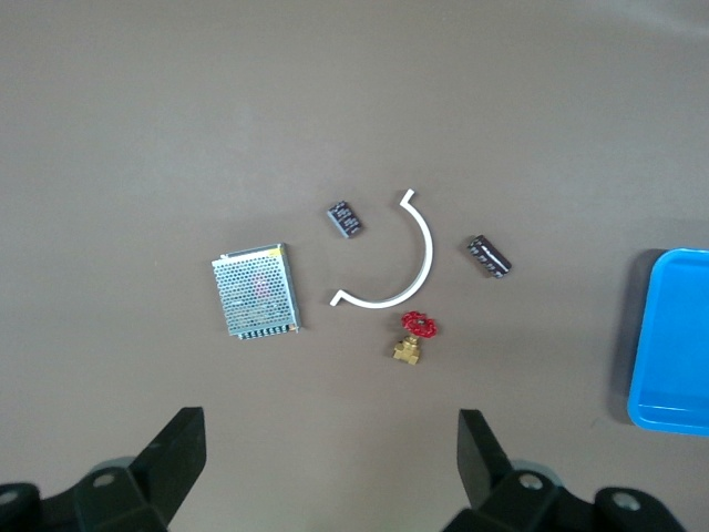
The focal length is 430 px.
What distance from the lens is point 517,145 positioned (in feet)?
1.982

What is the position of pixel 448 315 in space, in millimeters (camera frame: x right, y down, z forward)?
(134, 66, 639)

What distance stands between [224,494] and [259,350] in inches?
10.00

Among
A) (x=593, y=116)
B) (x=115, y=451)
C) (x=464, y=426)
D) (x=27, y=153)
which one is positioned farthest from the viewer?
(x=115, y=451)

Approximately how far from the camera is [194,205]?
2.083 feet

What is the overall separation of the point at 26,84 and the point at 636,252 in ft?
3.019

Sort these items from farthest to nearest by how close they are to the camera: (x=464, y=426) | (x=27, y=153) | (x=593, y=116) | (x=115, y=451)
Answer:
(x=115, y=451)
(x=27, y=153)
(x=593, y=116)
(x=464, y=426)

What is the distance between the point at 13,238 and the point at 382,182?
570mm

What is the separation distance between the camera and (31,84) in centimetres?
62.2

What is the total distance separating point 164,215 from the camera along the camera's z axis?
0.639 meters

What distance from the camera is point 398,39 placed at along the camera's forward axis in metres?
0.593

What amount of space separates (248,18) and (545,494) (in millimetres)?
672

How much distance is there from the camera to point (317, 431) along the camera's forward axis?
2.207ft

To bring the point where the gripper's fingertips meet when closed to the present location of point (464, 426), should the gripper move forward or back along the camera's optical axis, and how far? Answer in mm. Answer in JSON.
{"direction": "back", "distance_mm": 23}

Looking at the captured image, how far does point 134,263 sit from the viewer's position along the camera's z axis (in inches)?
25.60

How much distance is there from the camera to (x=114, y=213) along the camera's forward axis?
2.105 ft

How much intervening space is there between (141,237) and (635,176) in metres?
0.726

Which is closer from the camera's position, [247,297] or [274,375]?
[247,297]

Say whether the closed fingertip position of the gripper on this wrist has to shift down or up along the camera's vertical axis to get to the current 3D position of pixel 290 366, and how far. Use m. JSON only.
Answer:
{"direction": "down", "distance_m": 0.085}

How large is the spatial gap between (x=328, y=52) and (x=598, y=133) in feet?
1.298

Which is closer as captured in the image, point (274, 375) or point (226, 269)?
point (226, 269)

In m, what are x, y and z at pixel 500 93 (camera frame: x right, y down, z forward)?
(0.198, -0.247, 0.596)

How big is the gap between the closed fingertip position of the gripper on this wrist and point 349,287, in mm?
478

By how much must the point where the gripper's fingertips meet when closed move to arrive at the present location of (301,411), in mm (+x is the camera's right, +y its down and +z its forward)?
(-77, 158, 505)

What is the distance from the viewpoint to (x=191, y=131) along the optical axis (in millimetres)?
621

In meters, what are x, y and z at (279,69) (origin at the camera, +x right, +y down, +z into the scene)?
(-0.111, -0.285, 0.605)

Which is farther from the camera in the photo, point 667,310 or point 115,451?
point 115,451
